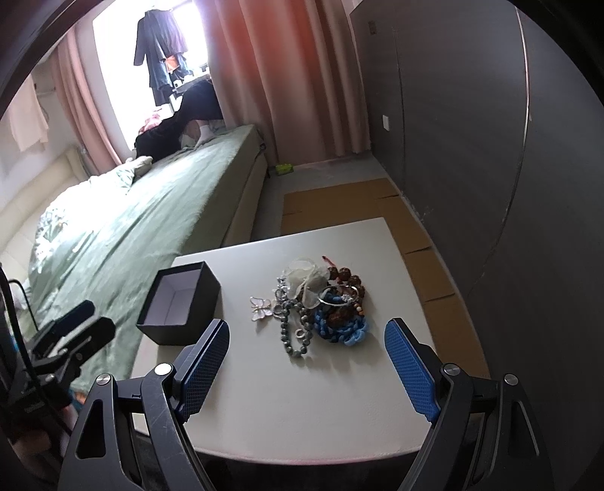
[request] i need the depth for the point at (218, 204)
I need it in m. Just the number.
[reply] 0.737
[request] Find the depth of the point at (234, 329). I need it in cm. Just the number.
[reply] 30.3
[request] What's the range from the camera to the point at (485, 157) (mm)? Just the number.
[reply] 428
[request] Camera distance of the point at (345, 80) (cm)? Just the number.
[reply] 117.8
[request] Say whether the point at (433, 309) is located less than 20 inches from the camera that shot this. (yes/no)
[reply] No
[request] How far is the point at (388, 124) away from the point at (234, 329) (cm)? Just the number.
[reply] 129.7
